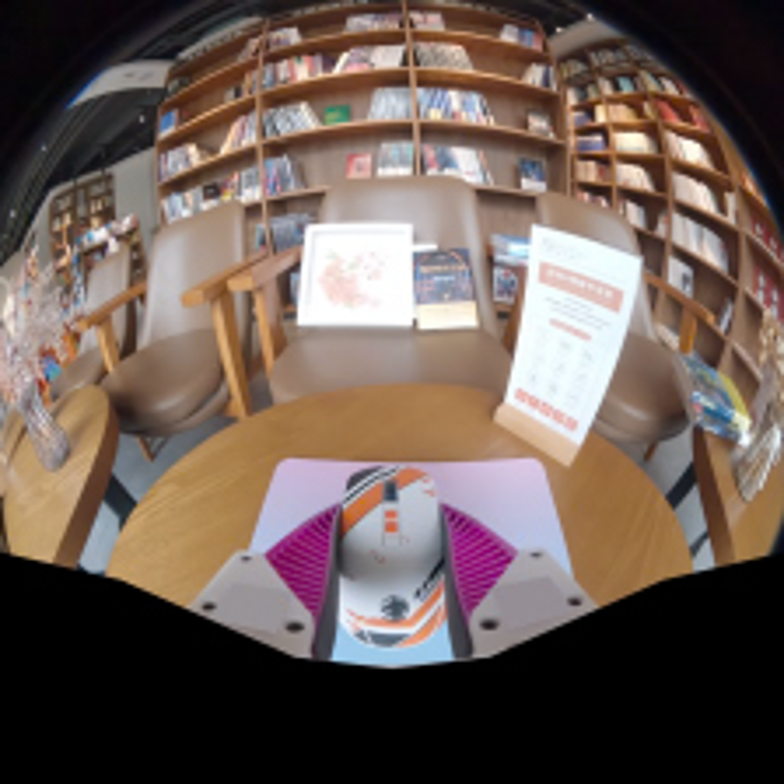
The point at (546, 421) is 2.4 centimetres above the table.
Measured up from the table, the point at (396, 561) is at 9.2 centimetres.
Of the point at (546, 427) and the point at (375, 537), the point at (375, 537) is higher.
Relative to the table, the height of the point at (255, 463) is 0.0 centimetres.
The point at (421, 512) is 10.1 centimetres above the table.
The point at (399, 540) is 9.8 centimetres above the table.
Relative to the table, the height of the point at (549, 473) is 0.0 centimetres.
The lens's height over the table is 23.3 centimetres.
